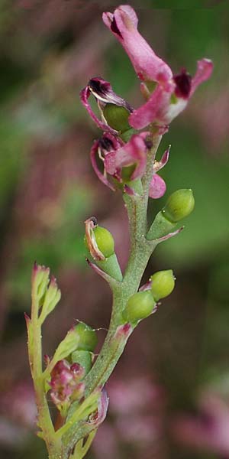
[request] Measure the straight-line distance from the plant stem at (122, 288) to the pink flower at (153, 72).
[reply] approx. 14 millimetres
[request] the depth at the flower cluster at (128, 119)?
[reply] approx. 65 millimetres
[request] Measure the flower cluster at (128, 119) to the surface at (106, 255), straight line.
[reply] approx. 9 millimetres
[request] What is the distance between the camera and the plant stem at (122, 288)?
[reply] approx. 67 millimetres
[request] What is the Euclidean distance between the surface at (160, 118) and the round green seed pod at (179, 205)?
[reply] approx. 6 millimetres
[request] Let me know the depth of the round green seed pod at (179, 205).
[reply] approx. 67 millimetres
